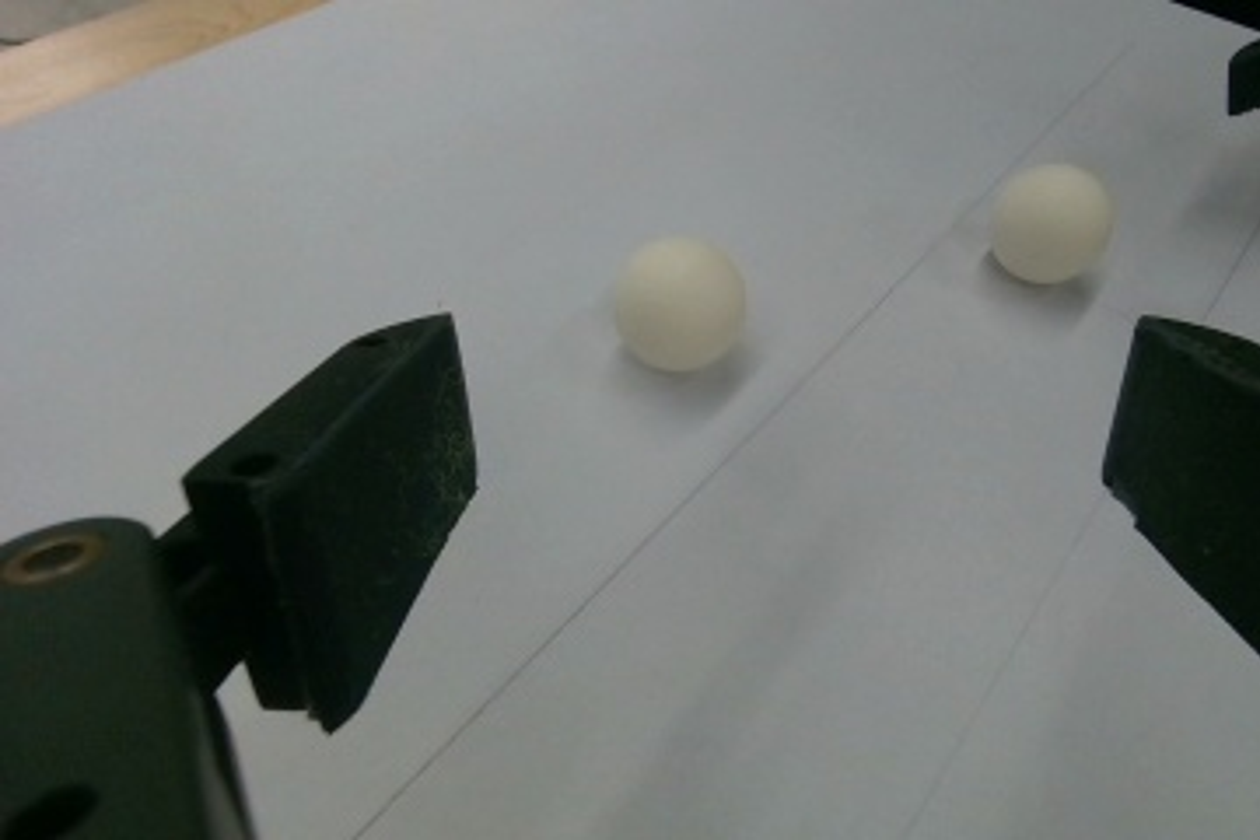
the white ball located at (1055, 204) width across:
0.037 m
